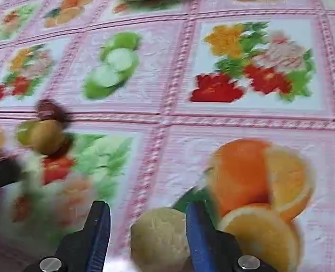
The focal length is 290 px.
- Who's farther from the camera here, the pale yellow fruit chunk located at (159, 250) or point (263, 220)?
- Point (263, 220)
- farther from camera: point (232, 42) or point (128, 185)?
- Point (232, 42)
- Which is further into the scene, point (135, 7) or point (129, 136)?
- Point (135, 7)
- Depth of point (55, 160) from the viewer? No need to be exact.
- Approximately 0.21m
